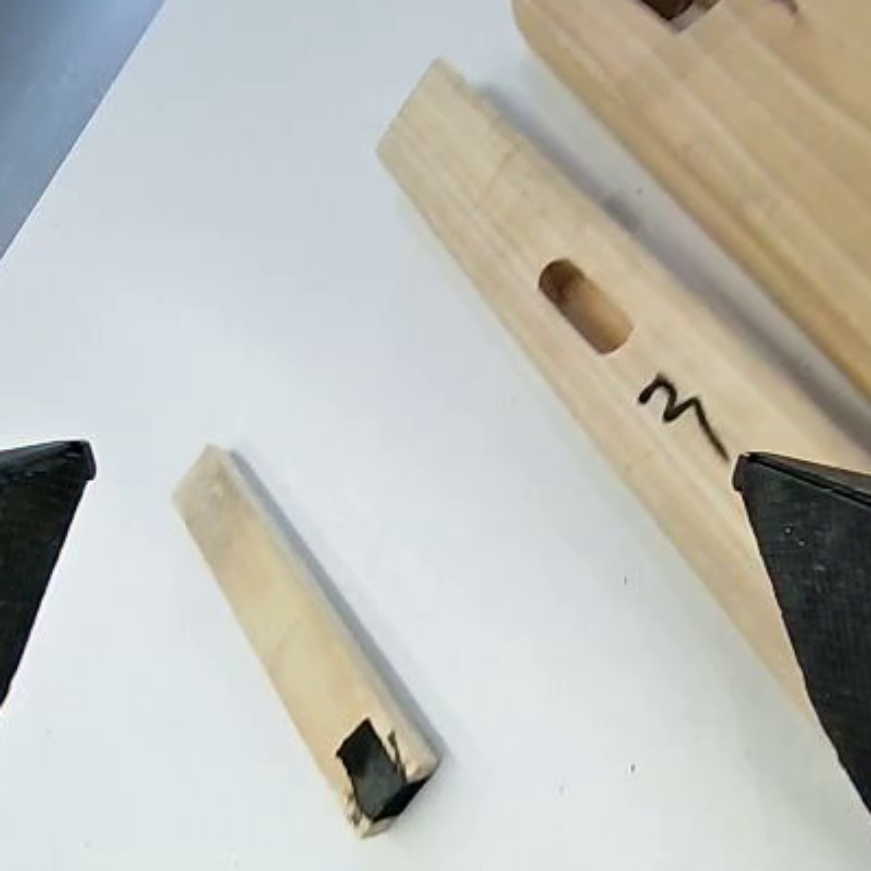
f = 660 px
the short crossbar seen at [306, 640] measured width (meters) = 0.03
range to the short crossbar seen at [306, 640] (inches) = 7
